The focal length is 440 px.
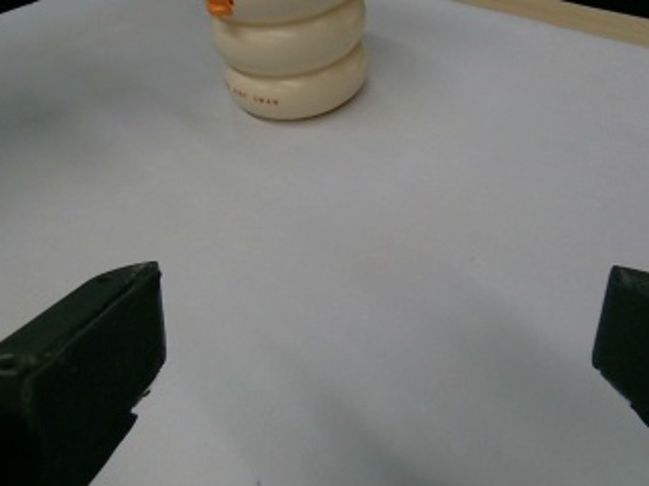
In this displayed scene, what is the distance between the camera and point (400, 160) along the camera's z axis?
0.862 ft

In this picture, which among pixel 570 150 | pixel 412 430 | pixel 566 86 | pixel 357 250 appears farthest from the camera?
pixel 566 86

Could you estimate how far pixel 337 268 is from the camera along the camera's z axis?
0.712 feet

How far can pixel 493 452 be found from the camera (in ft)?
0.502

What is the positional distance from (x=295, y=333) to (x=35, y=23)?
521mm

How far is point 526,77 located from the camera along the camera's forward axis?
304mm

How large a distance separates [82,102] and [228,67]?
14.7 centimetres

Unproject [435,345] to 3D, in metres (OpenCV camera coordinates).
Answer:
(0.046, 0.043, 0.184)

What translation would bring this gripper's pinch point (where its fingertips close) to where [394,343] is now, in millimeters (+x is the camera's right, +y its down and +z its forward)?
(19, 36, 75)

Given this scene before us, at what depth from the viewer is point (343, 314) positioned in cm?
20.0

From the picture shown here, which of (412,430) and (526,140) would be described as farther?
(526,140)

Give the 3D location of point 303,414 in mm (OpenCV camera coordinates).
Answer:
(-8, 67, 173)

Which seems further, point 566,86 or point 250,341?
point 566,86

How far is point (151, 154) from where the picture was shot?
0.983 ft

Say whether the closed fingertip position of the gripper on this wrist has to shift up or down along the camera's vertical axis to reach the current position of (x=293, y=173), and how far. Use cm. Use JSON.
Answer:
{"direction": "up", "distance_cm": 4.9}

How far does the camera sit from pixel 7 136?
340mm

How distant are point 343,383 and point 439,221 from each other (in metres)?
0.098

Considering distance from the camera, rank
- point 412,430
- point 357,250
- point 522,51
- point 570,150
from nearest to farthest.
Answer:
1. point 412,430
2. point 357,250
3. point 570,150
4. point 522,51

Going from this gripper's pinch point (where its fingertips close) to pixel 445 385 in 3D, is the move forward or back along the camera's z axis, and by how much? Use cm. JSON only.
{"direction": "forward", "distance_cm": 6.0}

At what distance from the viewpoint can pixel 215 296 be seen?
0.216m

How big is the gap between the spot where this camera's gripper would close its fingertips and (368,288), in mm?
97

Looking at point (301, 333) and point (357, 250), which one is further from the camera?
point (357, 250)

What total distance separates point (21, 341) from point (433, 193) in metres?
0.210

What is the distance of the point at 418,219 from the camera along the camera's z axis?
9.06 inches

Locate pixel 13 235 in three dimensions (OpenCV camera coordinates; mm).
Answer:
(-185, -4, 264)

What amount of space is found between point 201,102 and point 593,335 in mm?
295

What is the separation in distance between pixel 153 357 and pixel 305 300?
0.127m
